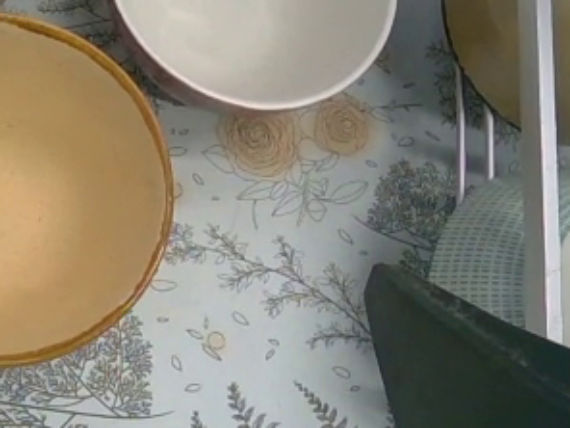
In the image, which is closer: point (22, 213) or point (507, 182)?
point (22, 213)

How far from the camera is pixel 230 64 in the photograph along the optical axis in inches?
13.24

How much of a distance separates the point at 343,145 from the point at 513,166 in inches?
3.58

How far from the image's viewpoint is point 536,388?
9.3 cm

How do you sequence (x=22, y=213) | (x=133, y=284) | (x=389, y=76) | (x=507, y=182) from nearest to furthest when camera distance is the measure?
(x=133, y=284), (x=22, y=213), (x=507, y=182), (x=389, y=76)

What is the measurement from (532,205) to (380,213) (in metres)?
0.092

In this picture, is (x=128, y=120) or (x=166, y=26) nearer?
(x=128, y=120)

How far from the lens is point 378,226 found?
35.5cm

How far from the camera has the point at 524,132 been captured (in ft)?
0.920

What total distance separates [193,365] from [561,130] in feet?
0.581

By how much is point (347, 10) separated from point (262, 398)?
6.40 inches

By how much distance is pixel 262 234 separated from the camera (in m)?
0.331

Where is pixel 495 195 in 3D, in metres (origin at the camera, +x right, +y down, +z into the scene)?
(0.079, -0.007, 0.305)

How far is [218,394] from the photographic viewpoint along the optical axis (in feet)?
1.024

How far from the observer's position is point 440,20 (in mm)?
387

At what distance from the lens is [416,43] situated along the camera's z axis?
38.0cm

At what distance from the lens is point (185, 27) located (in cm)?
32.9

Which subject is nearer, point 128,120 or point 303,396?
point 128,120

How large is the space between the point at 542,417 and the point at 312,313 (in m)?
0.245

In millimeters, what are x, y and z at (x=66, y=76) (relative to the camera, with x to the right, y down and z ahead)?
(-76, -48, 255)

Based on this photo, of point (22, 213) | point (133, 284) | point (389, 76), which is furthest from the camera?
point (389, 76)

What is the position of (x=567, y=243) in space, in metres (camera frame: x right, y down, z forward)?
(0.095, 0.010, 0.278)

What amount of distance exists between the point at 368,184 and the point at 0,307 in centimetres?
17.6
